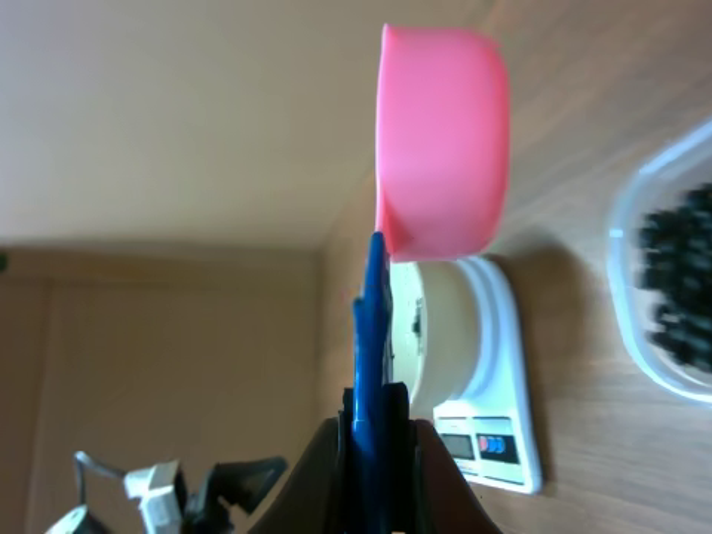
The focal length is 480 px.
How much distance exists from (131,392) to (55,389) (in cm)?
15.5

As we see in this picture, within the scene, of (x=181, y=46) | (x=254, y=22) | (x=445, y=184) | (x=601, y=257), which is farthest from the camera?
(x=181, y=46)

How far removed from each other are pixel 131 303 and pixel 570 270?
1.05 meters

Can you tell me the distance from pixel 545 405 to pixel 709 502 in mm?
142

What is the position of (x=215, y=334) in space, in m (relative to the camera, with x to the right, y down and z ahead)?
(-0.334, 0.162, 1.172)

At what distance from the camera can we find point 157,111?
68.5 centimetres

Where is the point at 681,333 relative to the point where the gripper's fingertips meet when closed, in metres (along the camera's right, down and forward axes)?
(0.142, -0.005, 0.113)

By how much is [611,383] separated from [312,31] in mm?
467

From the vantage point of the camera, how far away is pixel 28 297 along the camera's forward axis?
111.2cm

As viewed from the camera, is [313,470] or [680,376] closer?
[313,470]

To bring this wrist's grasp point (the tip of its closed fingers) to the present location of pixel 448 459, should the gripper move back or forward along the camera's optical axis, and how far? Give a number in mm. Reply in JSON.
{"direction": "back", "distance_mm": 20}

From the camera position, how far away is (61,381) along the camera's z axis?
3.568ft

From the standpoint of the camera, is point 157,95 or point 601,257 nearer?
point 601,257

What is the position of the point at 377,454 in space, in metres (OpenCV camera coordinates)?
(0.004, 0.031, 0.078)

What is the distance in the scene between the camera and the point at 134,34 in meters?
0.55

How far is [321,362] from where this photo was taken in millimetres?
1182

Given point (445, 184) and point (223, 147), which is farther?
point (223, 147)

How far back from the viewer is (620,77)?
0.33 meters

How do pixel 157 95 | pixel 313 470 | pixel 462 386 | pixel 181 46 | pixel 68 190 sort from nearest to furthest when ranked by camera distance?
1. pixel 313 470
2. pixel 462 386
3. pixel 181 46
4. pixel 157 95
5. pixel 68 190

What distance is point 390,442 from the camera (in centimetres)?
8.1

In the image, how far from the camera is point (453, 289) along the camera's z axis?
410 mm

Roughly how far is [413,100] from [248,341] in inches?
43.93

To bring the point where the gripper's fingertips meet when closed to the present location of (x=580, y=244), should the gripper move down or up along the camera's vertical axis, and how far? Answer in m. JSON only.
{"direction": "up", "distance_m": 0.052}

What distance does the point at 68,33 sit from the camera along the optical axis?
54.8 cm

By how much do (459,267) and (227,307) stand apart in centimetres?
85.9

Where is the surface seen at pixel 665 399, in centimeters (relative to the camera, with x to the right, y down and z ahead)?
(19.0, 8.2, 28.3)

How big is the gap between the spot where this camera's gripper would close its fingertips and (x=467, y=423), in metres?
0.40
